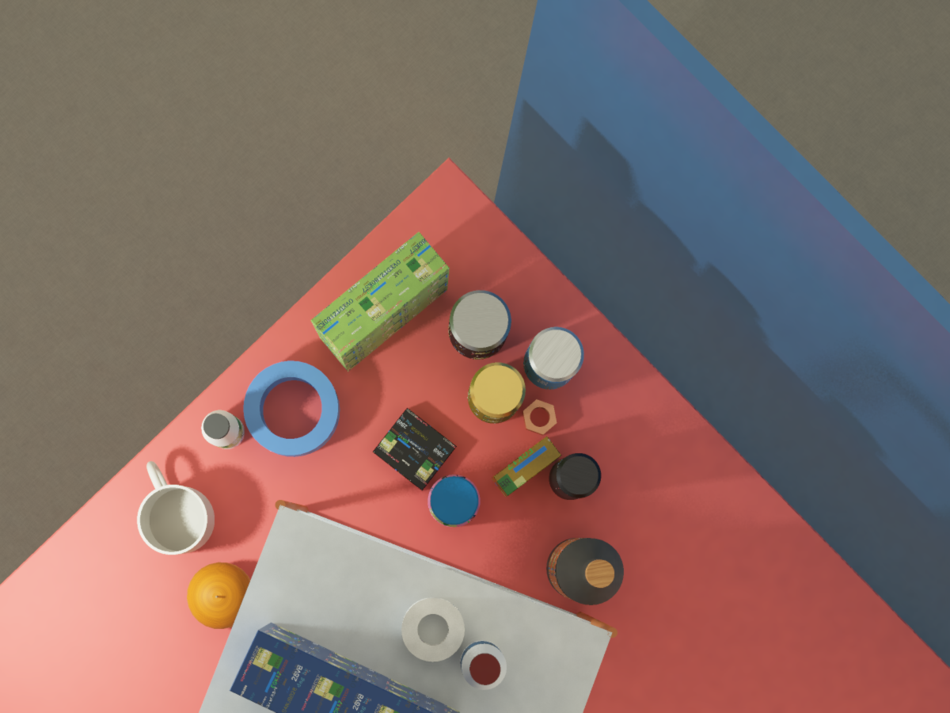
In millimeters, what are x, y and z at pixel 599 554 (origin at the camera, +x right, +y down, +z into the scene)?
(140, 222, 2022)

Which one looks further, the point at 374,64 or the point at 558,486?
the point at 374,64

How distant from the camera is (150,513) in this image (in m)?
2.233

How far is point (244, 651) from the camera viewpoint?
1851mm

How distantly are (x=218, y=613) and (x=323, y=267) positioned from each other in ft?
3.784

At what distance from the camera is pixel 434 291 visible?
2.178 metres

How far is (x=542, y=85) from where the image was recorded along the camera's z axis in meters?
2.243

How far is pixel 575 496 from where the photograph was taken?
2.123 meters

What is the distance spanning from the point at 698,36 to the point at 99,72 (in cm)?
108.1

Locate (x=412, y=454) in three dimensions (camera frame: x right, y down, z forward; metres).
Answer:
(-0.077, 0.121, 2.233)

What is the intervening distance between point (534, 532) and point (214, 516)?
0.398 m

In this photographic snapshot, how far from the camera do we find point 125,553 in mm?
2232

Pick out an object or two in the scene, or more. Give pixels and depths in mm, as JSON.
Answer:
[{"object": "box", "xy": [382, 301], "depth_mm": 2079}, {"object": "can", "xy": [575, 476], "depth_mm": 2123}]

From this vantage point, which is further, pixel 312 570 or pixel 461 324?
pixel 461 324

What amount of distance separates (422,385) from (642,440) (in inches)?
11.19

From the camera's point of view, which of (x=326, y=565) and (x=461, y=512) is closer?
(x=326, y=565)

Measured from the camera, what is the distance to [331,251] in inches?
126.63

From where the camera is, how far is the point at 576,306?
227.8 cm
